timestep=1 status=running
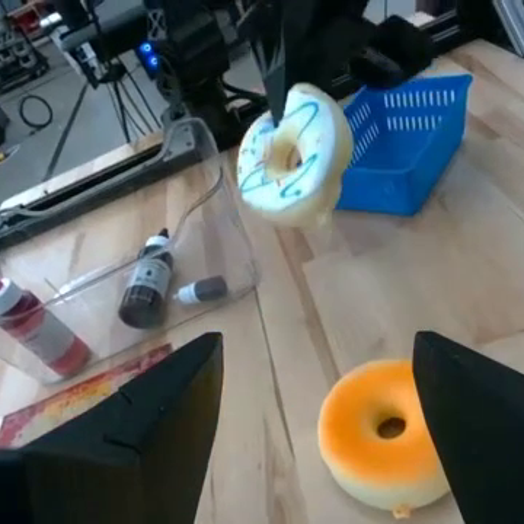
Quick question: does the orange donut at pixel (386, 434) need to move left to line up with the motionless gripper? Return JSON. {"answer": true}
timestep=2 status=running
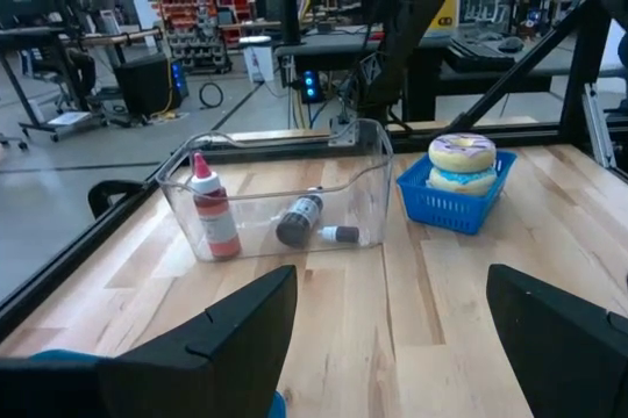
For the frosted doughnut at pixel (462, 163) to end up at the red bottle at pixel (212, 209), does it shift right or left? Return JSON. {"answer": "left"}
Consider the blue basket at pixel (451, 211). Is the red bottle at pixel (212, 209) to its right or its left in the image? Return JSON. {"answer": "left"}
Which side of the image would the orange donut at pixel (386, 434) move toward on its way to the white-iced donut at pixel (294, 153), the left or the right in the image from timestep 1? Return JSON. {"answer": "left"}
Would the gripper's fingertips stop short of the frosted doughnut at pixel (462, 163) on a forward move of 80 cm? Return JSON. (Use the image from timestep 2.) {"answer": false}
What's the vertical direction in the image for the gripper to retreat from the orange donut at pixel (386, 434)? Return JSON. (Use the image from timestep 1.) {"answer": "up"}
